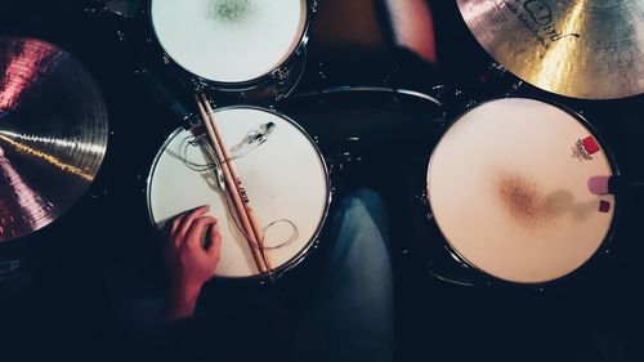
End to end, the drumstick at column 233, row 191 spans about 369mm.
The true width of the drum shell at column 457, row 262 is 375mm.
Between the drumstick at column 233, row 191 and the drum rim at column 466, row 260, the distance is 484mm.
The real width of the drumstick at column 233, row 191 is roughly 17mm.
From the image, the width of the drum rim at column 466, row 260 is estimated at 389mm.
